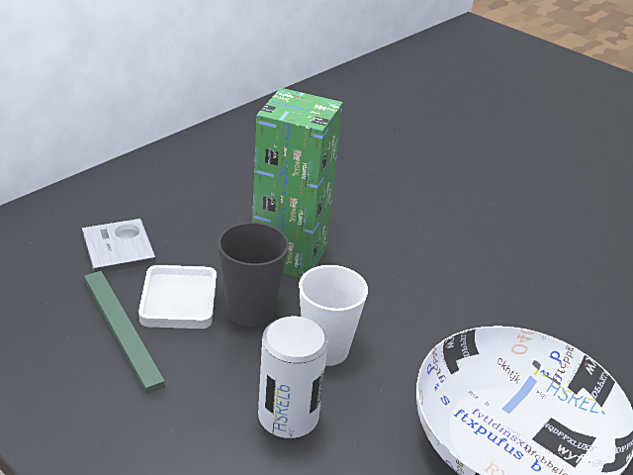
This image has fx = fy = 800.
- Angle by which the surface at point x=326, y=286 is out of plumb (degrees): 7
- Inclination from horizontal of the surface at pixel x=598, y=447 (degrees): 37
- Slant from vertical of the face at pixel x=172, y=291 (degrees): 90
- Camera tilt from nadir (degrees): 53
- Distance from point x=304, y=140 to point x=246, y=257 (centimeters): 17
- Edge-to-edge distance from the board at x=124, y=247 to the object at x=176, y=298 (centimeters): 2
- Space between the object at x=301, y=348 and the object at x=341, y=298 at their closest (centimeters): 4
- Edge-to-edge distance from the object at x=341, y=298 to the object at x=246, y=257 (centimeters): 3
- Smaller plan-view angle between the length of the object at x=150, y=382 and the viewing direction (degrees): 34
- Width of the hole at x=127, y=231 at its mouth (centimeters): 3
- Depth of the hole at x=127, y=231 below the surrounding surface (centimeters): 1
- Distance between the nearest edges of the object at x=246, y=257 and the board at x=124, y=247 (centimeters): 12
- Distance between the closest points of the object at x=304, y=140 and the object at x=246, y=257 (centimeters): 4
